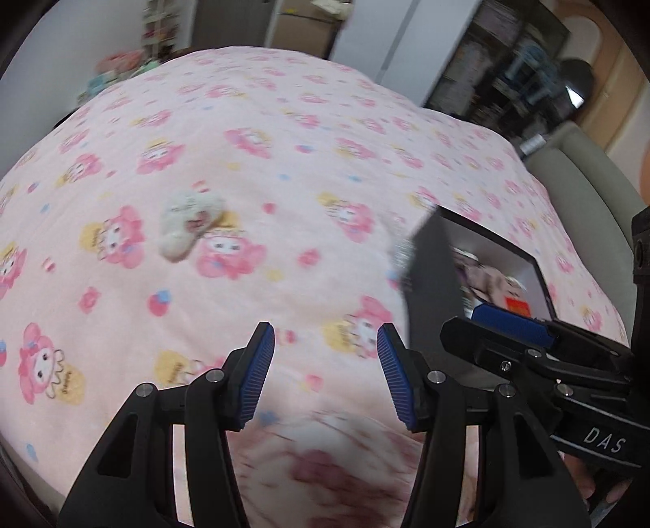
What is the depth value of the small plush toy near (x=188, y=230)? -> 26.7 cm
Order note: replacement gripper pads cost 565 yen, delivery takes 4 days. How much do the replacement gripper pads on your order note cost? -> The replacement gripper pads cost 565 yen.
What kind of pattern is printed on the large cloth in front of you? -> It has pink cartoon characters with small strawberries and yellow and blue accents on a pale pink background.
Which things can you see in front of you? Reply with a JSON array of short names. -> ["printed pink cloth", "small white plush toy", "dark grey box", "gripper fingers", "grey-green chair"]
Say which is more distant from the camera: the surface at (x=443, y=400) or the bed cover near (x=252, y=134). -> the bed cover near (x=252, y=134)
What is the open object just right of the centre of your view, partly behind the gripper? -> A dark grey box
